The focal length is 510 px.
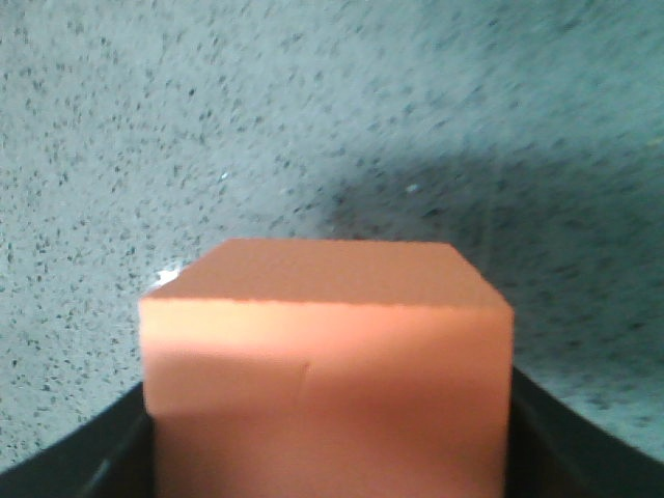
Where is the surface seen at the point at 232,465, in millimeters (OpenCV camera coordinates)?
(-13, 30, 69)

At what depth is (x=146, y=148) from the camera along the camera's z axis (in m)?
0.19

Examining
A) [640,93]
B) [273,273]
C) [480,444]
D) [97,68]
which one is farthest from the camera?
[97,68]

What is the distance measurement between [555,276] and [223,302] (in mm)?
125

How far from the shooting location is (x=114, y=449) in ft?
0.23

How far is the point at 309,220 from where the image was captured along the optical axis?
0.18 meters

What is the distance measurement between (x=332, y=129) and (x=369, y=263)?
0.272 ft

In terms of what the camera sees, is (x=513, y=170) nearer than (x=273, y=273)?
No

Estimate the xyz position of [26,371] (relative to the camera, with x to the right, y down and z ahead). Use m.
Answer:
(-0.120, 0.054, 0.205)

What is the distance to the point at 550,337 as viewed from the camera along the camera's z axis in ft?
0.56

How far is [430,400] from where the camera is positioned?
83 millimetres

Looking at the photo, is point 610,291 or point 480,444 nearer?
point 480,444

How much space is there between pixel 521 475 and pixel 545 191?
0.12m

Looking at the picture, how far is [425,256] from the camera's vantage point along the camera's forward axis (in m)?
0.11

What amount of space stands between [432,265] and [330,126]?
86mm

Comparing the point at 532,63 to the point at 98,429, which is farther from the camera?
the point at 532,63

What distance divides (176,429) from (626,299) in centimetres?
14.5

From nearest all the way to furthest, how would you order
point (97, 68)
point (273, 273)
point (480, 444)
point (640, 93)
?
point (480, 444) → point (273, 273) → point (640, 93) → point (97, 68)

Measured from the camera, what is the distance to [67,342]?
0.658 feet

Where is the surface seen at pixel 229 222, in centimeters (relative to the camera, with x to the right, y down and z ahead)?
(-3.6, -0.5, 18.5)

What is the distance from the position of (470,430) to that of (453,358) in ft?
0.04

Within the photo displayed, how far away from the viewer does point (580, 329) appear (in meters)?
0.17

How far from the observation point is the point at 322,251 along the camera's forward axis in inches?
4.52
